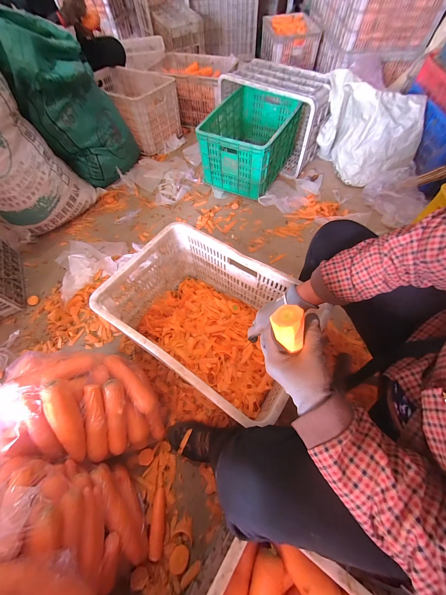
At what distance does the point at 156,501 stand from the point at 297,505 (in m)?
0.50

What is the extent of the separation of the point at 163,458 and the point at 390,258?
2.347 feet

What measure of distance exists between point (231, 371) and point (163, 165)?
47.85 inches

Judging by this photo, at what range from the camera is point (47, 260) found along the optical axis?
991 mm

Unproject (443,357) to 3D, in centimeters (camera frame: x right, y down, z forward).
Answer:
(26.8, 7.2, 27.1)

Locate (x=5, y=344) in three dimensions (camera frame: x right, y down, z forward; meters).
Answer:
(-0.768, 0.164, 0.790)

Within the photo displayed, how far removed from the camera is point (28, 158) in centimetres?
86.2

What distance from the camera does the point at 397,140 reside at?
3.295ft

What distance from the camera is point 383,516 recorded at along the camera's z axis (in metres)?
0.23

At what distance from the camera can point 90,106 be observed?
98.6cm

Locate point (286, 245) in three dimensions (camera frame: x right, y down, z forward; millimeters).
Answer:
(280, -231, 993)

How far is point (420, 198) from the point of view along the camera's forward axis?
96.4 centimetres

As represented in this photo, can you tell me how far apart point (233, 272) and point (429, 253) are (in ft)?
1.55

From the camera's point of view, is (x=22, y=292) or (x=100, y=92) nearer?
(x=22, y=292)

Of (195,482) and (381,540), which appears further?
(195,482)

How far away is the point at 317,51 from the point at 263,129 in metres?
1.00

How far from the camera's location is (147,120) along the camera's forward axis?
1259mm

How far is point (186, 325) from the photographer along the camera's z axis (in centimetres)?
73.7

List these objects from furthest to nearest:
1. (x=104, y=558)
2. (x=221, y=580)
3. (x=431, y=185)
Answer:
(x=431, y=185) → (x=104, y=558) → (x=221, y=580)

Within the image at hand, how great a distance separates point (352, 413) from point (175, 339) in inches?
22.27

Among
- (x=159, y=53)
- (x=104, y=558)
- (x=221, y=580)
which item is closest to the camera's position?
(x=221, y=580)

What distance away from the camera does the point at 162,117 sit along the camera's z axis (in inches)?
51.85
